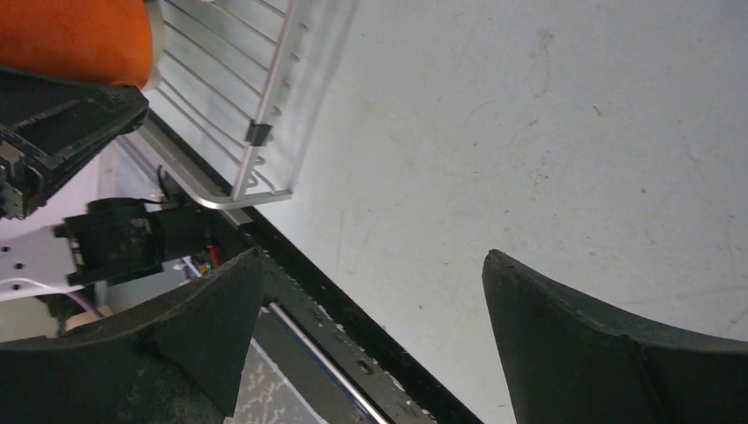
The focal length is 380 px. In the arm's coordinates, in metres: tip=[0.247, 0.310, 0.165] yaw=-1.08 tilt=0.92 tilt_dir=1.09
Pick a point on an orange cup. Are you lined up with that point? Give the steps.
Orange cup: at (71, 36)
Going straight down, the gripper lands at: (500, 205)
Gap right in the picture ~ -0.205 m
Gap up in the picture ~ 0.106 m
Picture right, in the arm's axes = (cos(yaw), sin(yaw)) = (cos(-1.08), sin(-1.08)) = (0.471, -0.882)
Picture up, in the arm's axes = (-sin(yaw), cos(yaw)) = (0.882, 0.471)
Move = gap right * picture right + gap up * picture up = -0.205 * (0.471, -0.882) + 0.106 * (0.882, 0.471) = (-0.003, 0.231) m
Goal = tip + move = (0.247, 0.310) + (-0.003, 0.231) = (0.244, 0.541) m
Length of the move = sqrt((-0.003)**2 + 0.231**2) = 0.231 m
Lined up (within 0.02 m)? 0.231 >= 0.02, so no
